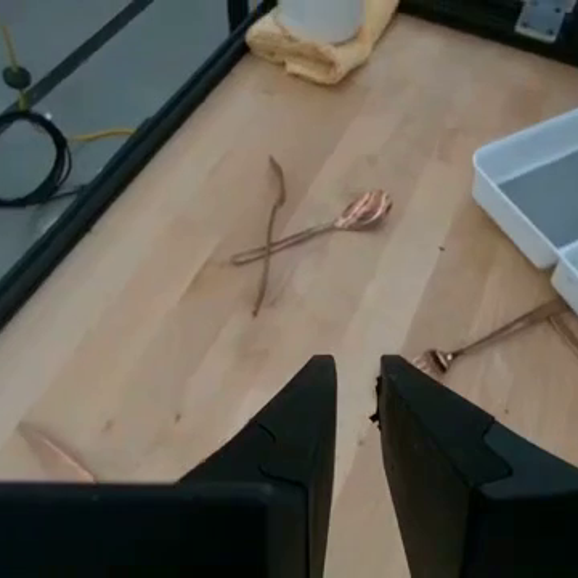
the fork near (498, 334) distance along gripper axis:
30.5 centimetres
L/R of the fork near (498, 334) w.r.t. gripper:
right
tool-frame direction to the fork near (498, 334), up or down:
down
